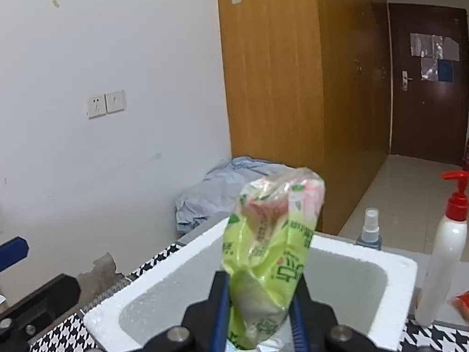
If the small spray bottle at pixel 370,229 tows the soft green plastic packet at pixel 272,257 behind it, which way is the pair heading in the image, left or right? right
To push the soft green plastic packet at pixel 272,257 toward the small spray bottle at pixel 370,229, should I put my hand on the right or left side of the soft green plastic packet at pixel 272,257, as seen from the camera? left
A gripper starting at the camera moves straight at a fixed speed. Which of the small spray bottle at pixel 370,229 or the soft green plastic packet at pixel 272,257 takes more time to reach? the small spray bottle
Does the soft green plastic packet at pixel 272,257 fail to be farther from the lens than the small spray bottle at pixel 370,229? yes
